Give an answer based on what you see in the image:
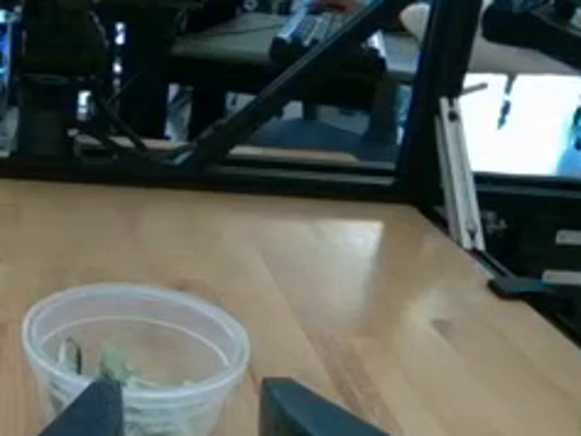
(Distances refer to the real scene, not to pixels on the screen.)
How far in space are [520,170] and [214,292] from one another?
1.774 ft

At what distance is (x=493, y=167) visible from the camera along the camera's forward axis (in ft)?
3.08

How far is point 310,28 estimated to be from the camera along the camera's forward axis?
1263mm

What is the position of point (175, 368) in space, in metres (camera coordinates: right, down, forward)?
(-0.060, 0.079, 0.411)

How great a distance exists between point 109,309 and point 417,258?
1.112 ft

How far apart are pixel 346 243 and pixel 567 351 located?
19.9 cm

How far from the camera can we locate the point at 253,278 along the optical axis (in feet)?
1.95

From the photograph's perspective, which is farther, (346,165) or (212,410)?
(346,165)

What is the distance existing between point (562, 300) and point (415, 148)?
0.23 meters

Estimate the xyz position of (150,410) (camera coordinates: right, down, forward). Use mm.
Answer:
(-58, 81, 325)

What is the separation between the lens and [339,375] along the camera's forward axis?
0.47m

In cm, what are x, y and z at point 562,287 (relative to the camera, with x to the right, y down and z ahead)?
(28.1, 7.7, 92.5)

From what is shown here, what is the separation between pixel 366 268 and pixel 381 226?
0.12 meters

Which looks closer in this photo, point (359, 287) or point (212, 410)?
point (212, 410)

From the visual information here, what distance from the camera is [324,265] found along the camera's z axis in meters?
0.64

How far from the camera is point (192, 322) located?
40.7cm

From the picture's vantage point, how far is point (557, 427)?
18.22 inches

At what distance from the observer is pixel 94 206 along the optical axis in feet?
2.23

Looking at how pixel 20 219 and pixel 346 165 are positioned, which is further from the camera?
pixel 346 165

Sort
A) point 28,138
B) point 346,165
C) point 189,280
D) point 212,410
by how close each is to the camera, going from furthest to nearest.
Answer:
point 346,165 > point 28,138 > point 189,280 > point 212,410

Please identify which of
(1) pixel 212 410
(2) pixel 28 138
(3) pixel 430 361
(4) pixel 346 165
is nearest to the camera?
(1) pixel 212 410

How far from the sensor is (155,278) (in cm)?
56.4

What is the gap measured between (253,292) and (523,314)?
0.20m
